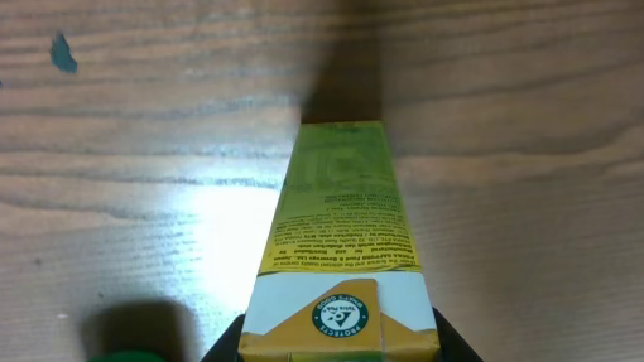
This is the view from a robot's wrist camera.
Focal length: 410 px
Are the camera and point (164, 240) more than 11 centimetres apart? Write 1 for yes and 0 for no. 1
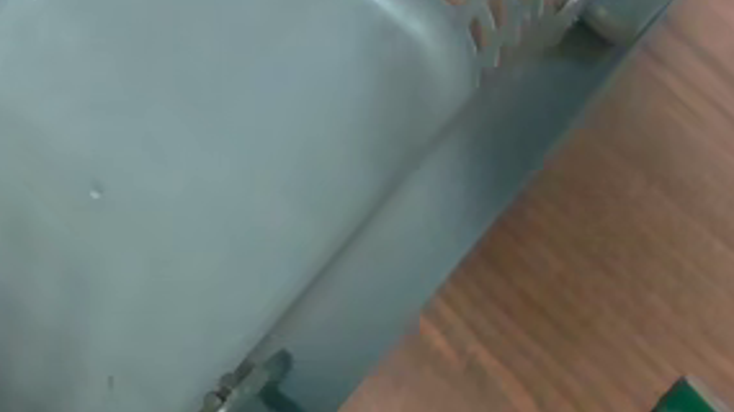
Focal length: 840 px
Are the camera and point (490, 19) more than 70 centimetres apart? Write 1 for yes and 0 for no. 0
